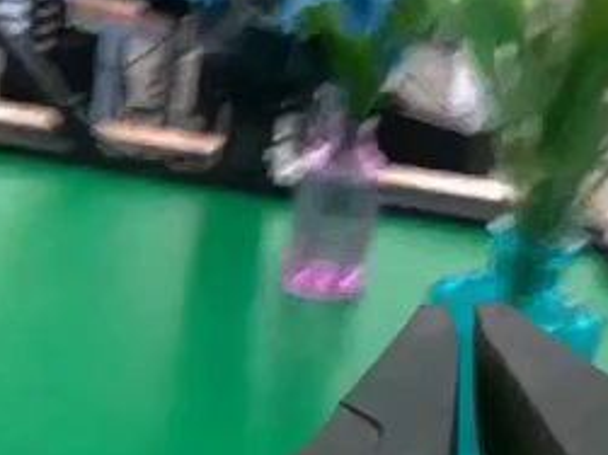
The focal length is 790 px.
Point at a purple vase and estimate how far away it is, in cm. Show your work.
Pixel: (320, 265)
Endpoints: (296, 202), (377, 216)
Size in the image = √((377 - 296)² + (216 - 202)²) = 82 px
True size ≈ 6.0 cm
Depth = focal length × true size / size in the image = 790 × 6.0 / 82 = 57.8 cm
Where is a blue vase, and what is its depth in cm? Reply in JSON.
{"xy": [519, 279], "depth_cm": 38.3}
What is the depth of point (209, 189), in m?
0.750
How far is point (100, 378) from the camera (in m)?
0.418
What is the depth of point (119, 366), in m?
0.432
